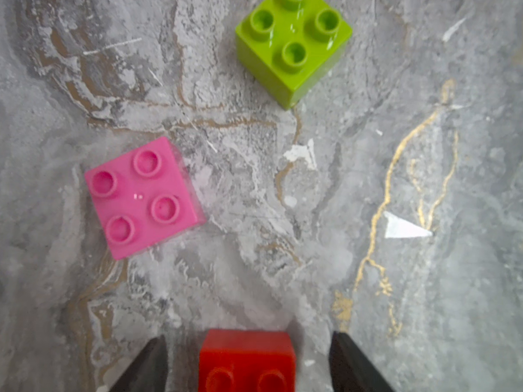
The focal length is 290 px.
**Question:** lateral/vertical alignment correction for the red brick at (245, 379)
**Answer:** Adjust 0.1 cm left and 0.4 cm down.

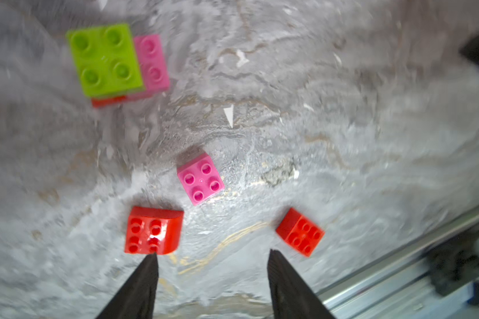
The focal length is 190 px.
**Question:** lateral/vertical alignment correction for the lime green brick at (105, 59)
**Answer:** Adjust 5.9 cm left and 8.2 cm up.

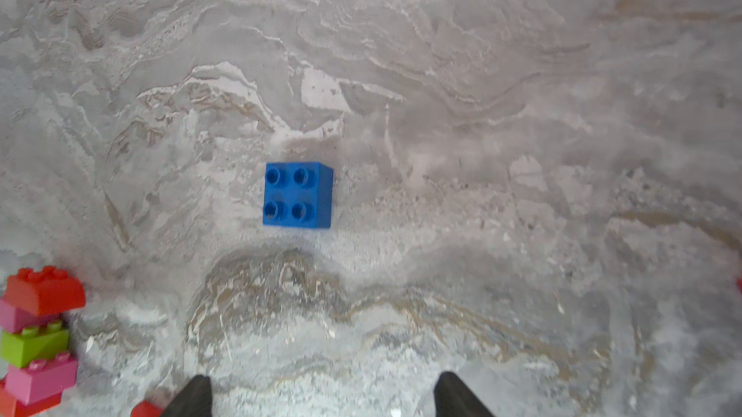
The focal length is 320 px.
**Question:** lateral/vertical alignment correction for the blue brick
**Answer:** Adjust 1.6 cm left and 1.8 cm up.

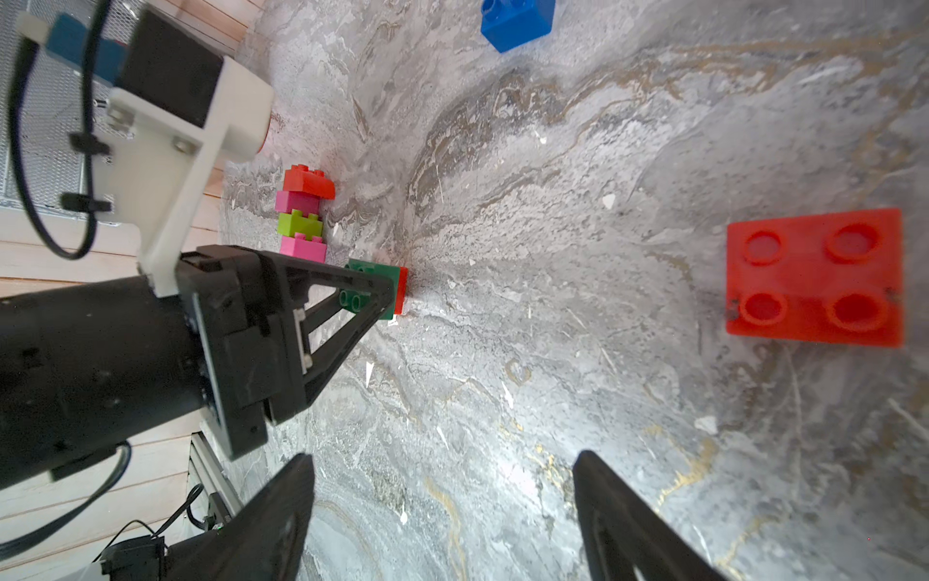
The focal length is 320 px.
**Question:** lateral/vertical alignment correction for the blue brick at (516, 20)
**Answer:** Adjust 3.4 cm right and 12.7 cm up.

